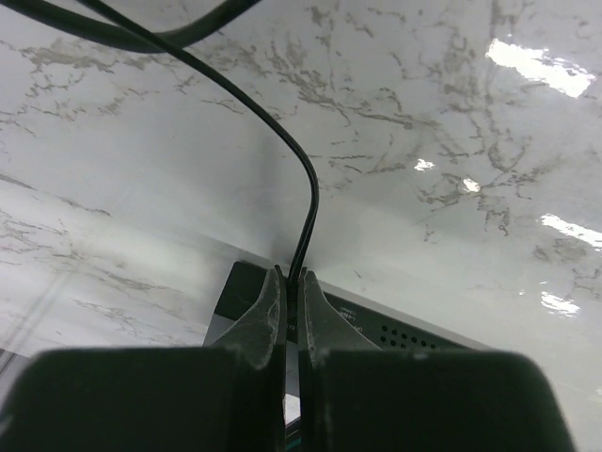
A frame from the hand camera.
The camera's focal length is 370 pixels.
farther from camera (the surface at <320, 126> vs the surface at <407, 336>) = surface at <407, 336>
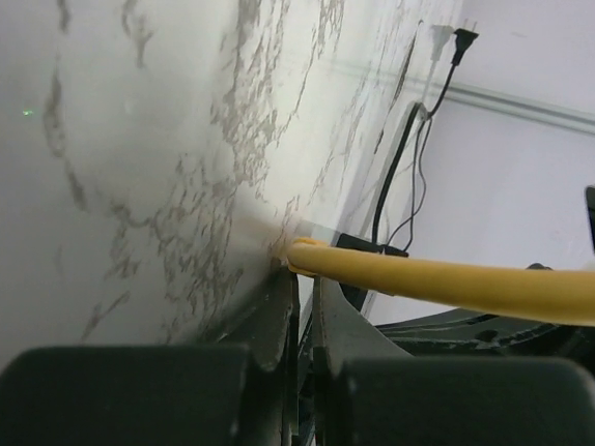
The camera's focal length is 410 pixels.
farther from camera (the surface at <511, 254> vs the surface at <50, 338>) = surface at <511, 254>
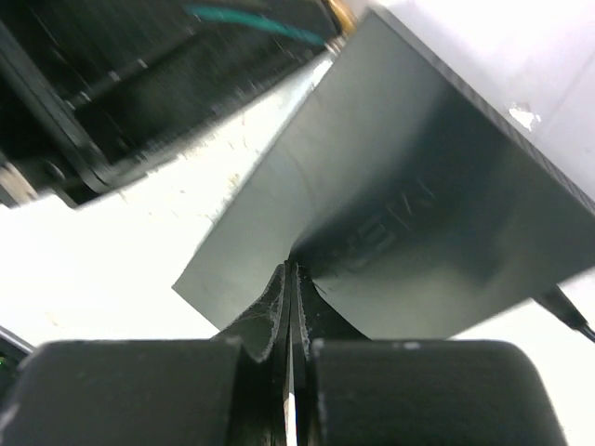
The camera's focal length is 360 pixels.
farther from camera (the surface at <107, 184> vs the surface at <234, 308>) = surface at <234, 308>
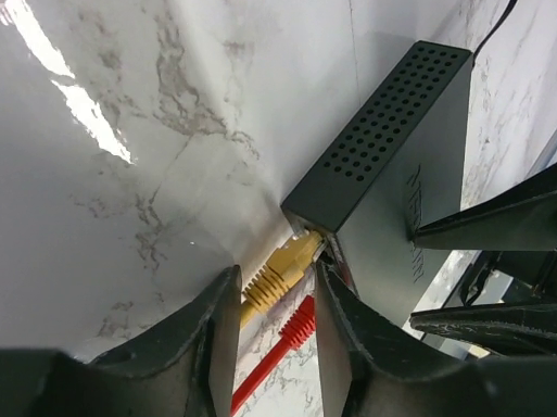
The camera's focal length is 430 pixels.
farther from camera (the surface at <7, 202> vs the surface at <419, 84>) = surface at <419, 84>
